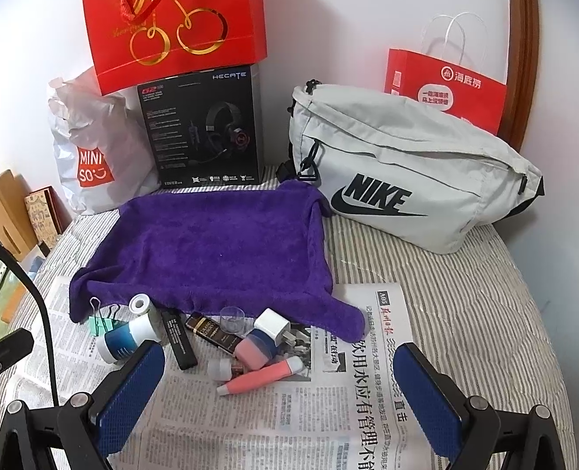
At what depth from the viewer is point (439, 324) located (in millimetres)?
279

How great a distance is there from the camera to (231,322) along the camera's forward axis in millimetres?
287

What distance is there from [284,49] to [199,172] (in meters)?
0.29

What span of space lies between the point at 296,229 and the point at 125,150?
0.34 metres

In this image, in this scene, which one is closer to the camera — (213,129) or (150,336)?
(150,336)

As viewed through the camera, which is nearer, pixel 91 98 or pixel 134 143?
pixel 91 98

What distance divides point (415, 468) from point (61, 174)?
743 mm

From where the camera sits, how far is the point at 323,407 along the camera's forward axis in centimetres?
21.3

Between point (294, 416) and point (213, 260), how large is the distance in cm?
22.8

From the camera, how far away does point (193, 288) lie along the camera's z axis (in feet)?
0.92

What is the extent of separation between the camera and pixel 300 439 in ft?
0.59

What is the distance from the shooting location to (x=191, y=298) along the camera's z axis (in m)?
0.28

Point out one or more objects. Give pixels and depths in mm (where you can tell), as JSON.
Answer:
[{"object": "pink jar", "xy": [255, 350], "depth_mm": 242}, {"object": "red paper bag", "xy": [443, 86], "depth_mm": 358}, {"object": "white charger plug", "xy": [271, 324], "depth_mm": 260}, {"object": "clear cup", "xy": [233, 318]}, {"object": "pink tube", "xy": [260, 375], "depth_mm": 230}]

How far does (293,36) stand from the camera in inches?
15.99

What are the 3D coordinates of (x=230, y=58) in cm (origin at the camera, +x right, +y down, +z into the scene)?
(-8.8, -27.9, 34.8)

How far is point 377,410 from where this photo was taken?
203 mm

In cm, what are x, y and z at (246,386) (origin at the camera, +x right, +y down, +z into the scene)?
(-4.0, 14.2, 22.2)

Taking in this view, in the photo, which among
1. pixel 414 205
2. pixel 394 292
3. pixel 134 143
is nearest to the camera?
pixel 394 292
